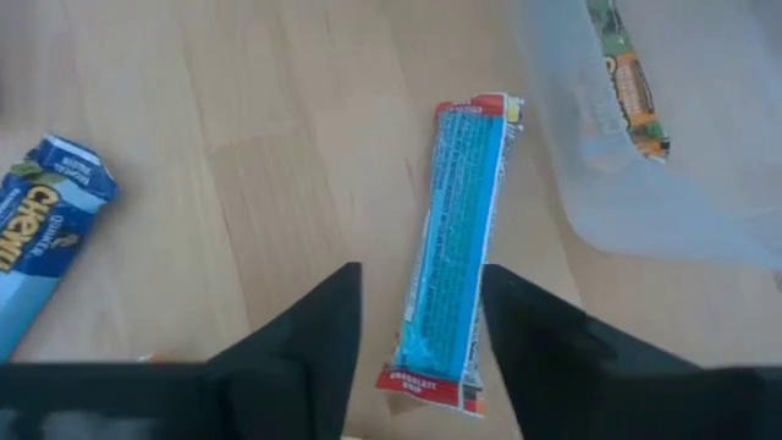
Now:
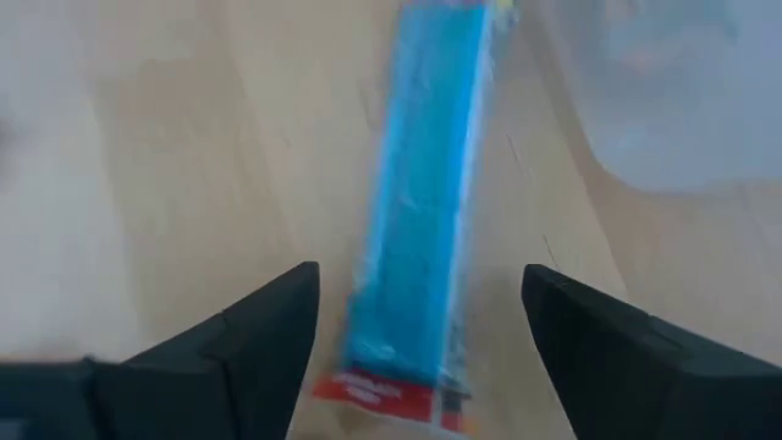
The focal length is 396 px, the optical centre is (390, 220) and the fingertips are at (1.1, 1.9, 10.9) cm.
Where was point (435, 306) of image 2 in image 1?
[461, 327]
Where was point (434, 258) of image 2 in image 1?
[463, 297]
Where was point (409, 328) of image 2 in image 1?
[443, 342]
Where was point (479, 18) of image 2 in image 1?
[498, 130]
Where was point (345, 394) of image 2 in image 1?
[401, 387]
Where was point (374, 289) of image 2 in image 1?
[419, 315]
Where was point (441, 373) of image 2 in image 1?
[464, 373]
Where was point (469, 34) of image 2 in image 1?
[491, 141]
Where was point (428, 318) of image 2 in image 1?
[456, 335]
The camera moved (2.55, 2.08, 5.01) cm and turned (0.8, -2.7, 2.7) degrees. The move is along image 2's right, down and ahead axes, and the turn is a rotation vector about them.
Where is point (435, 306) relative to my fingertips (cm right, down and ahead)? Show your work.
Match in image 1: (461, 327)
Lens distortion: small
Corrected for the turn = (461, 327) rotated by (-0.8, 2.7, -2.7) degrees = (486, 330)
Shift in x = 486 - 435 = 51 px
Pixels from centre = 486 - 390 = 96 px
Depth = (focal length × move right - pixels from centre × move ahead) / shift = (396 × 2.55 - 96 × 5.01) / 51 = (1009.8 - 480.96) / 51 = 528.84 / 51 = 10.4 cm
Right of the camera = (x - centre x) × depth / focal length = (435 - 390) × 10.4 / 396 = 1.2 cm
Down from the camera = (y - centre y) × depth / focal length = (306 - 220) × 10.4 / 396 = 2.3 cm
From the fingertips = (right, down, depth) - fingertips = (1.2, 2.3, 10.4) - (1.1, 1.9, 10.9) = (0.1, 0.4, -0.5) cm
Would closing now pinch that exact spot? yes
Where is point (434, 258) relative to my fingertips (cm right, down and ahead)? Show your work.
Match in image 1: (463, 297)
Lens distortion: small
Corrected for the turn = (463, 297) rotated by (-0.8, 2.7, -2.7) degrees = (486, 300)
Shift in x = 486 - 434 = 52 px
Pixels from centre = 486 - 390 = 96 px
Depth = (focal length × move right - pixels from centre × move ahead) / shift = (396 × 2.55 - 96 × 5.01) / 52 = (1009.8 - 480.96) / 52 = 528.84 / 52 = 10.2 cm
Right of the camera = (x - centre x) × depth / focal length = (434 - 390) × 10.2 / 396 = 1.1 cm
Down from the camera = (y - centre y) × depth / focal length = (258 - 220) × 10.2 / 396 = 1.0 cm
From the fingertips = (right, down, depth) - fingertips = (1.1, 1.0, 10.2) - (1.1, 1.9, 10.9) = (0.0, -0.9, -0.7) cm
Would closing now pinch that exact spot? maybe
